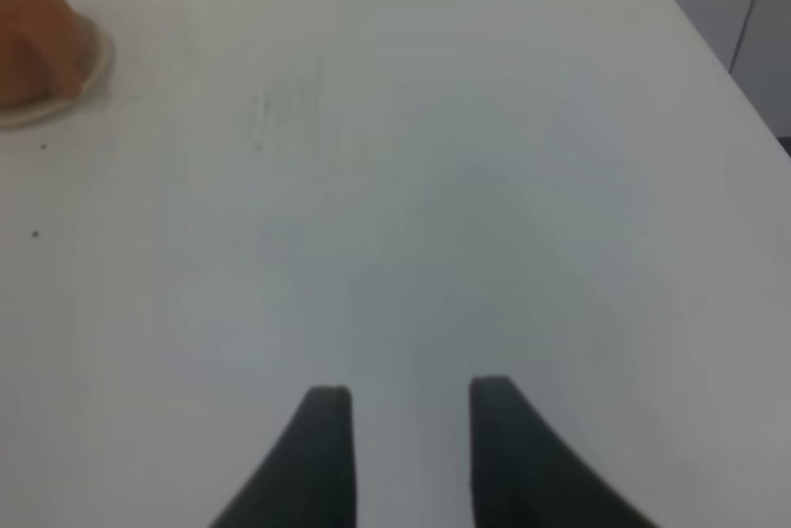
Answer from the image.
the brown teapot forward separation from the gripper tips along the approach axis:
38.0 cm.
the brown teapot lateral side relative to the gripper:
Left.
